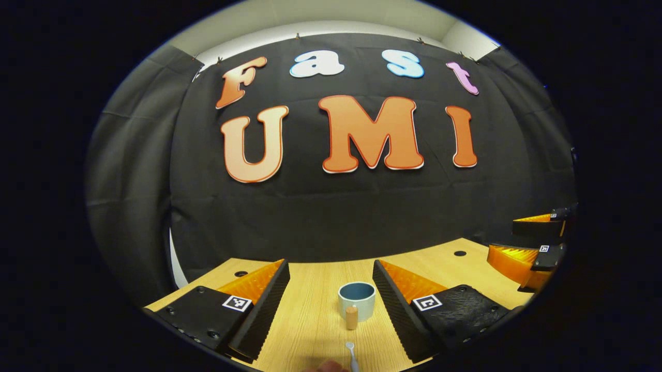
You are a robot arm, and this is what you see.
Measured from the camera, the point at <400, 151> is 0.531 metres away.
Measured from the camera, the point at <302, 151> is 0.550 metres away.
Measured from the camera, the point at <315, 130> is 0.539 metres away.
Measured from the camera, the point at <306, 260> is 0.614 metres away.
Measured from the camera, the point at <344, 67> is 0.494 metres away.
Measured from the camera, the point at <437, 164> is 0.536 metres away.
The distance from the camera to the point at <343, 191> is 0.568 metres.
The point at <400, 151> and the point at <437, 164> are 0.174 metres apart.
